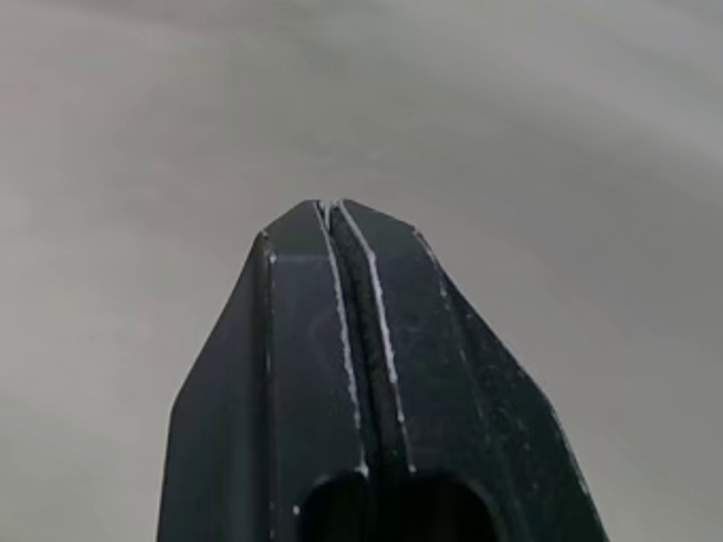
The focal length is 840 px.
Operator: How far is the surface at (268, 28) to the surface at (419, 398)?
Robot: About 266 mm.
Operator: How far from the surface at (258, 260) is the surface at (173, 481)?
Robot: About 23 mm.
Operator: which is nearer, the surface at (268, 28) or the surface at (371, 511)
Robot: The surface at (371, 511).
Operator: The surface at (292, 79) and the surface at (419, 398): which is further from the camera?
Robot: The surface at (292, 79).
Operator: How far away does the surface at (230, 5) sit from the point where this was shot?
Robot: About 310 mm.
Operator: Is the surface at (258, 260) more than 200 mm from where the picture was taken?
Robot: No.
